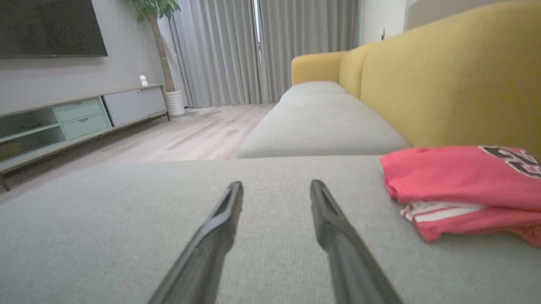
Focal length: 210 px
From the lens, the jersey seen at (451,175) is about 26.1 cm away.
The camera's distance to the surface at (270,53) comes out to 352.5 cm.
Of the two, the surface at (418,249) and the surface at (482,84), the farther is the surface at (482,84).
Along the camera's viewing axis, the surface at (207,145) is 187.3 cm out.
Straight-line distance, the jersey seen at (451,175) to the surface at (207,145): 178.9 cm.
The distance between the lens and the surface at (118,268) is 22.9 cm.
